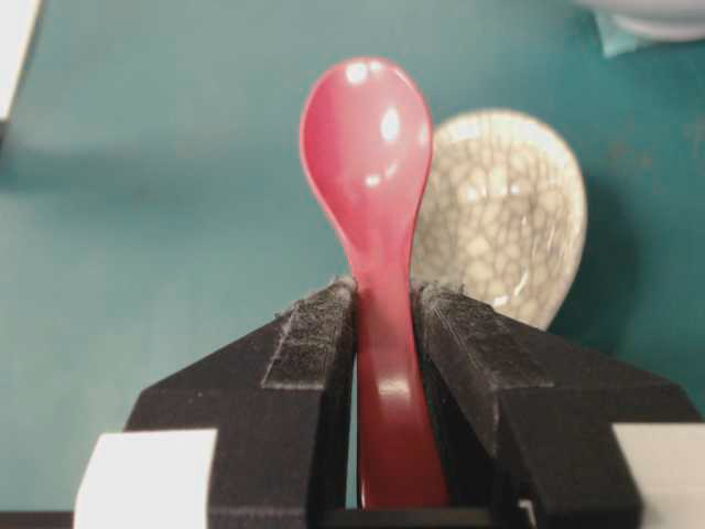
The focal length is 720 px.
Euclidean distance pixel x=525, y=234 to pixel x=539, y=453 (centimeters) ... 17.0
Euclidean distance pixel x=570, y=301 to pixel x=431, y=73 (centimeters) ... 12.1
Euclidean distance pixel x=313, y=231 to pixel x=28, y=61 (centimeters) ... 22.9
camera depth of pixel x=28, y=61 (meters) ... 0.400
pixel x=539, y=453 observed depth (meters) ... 0.079
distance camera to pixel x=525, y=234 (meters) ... 0.241
